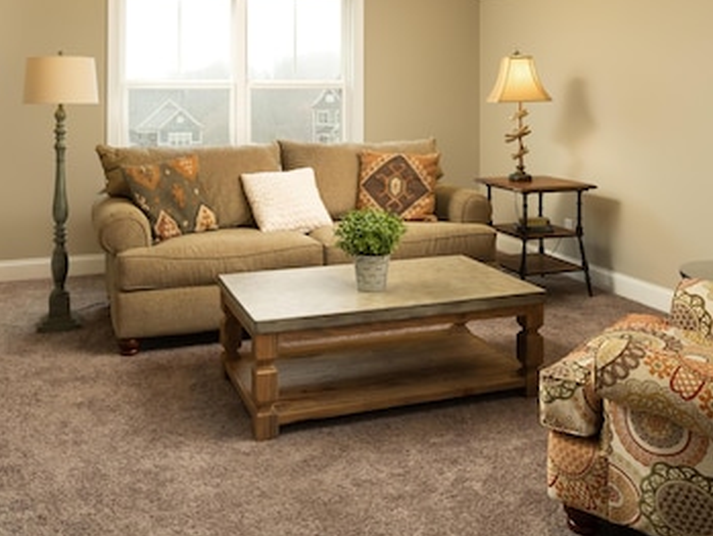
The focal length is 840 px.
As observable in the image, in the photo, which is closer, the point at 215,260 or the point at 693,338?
the point at 693,338

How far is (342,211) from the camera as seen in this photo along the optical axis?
5.11 metres

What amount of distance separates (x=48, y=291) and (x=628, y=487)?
3986 mm

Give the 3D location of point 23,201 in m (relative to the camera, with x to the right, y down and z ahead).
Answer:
(-2.20, -0.44, 5.43)

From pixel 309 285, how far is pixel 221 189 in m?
1.44

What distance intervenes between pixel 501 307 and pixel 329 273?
0.81 m

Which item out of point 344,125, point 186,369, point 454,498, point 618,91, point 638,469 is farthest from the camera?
point 344,125

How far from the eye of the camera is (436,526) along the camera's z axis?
2.47 meters

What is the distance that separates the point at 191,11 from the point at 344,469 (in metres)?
3.95

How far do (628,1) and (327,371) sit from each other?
9.75 ft

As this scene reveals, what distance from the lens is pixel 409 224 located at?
16.2ft

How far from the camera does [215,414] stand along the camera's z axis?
3289 mm

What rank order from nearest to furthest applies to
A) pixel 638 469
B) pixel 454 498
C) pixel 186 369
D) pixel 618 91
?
pixel 638 469
pixel 454 498
pixel 186 369
pixel 618 91

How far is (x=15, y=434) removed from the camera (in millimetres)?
3052

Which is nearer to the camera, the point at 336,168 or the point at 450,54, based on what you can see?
the point at 336,168

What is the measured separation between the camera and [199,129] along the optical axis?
586 centimetres

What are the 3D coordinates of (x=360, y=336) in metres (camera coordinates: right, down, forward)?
(0.02, 0.33, 4.04)

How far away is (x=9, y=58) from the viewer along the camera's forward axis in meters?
5.27

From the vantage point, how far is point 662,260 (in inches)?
190

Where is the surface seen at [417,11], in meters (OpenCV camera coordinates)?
(0.46, -1.92, 6.23)

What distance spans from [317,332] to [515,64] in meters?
2.64

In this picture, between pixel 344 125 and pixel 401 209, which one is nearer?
pixel 401 209

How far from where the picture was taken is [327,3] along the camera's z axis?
609 centimetres
